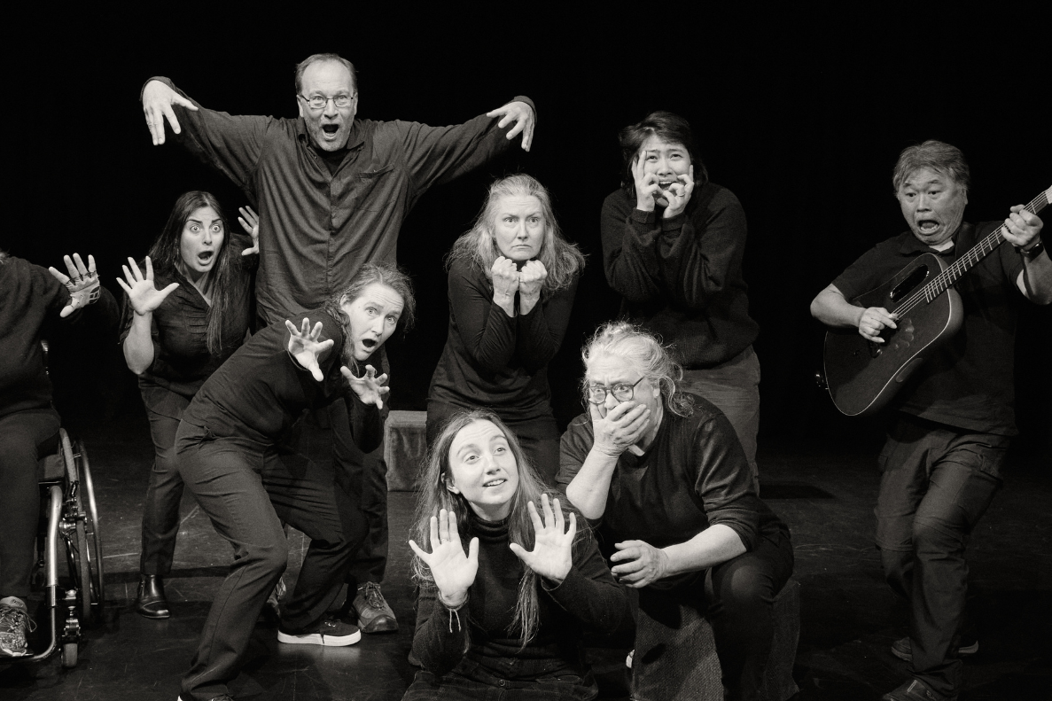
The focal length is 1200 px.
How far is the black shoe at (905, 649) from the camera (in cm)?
354.7
